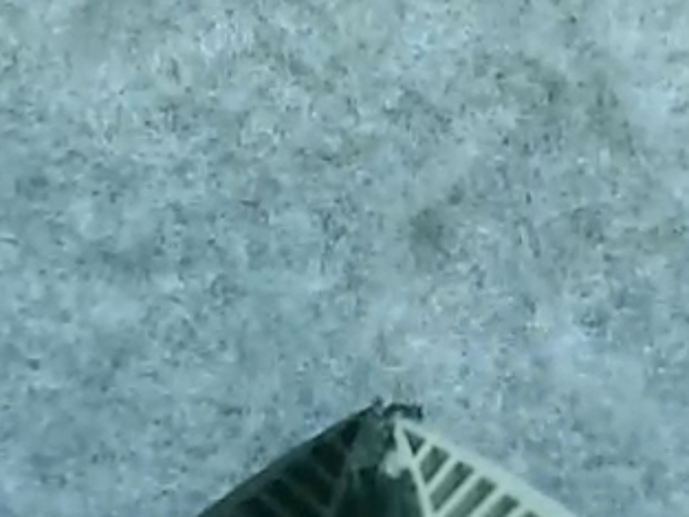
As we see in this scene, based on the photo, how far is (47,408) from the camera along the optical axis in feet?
0.471

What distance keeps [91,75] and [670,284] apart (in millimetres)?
89

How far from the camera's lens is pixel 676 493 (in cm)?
13.4

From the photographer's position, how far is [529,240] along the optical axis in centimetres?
14.1

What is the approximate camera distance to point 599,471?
0.443 feet

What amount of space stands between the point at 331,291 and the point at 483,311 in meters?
0.022

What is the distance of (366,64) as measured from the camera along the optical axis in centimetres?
14.7

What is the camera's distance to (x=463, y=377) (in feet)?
0.455

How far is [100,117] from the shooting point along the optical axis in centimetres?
14.9

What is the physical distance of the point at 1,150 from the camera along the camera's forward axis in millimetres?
150

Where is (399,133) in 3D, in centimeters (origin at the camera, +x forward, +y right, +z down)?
(14.5, 0.8, -1.8)

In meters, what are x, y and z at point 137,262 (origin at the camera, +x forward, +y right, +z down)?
(0.145, -0.029, 0.001)

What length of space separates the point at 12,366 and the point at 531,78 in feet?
0.278

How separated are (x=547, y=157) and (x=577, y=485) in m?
0.047

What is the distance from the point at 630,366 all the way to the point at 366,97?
5.4cm

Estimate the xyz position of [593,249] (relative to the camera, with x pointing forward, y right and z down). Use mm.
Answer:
(140, 36, -1)

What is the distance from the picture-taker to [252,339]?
0.142 metres
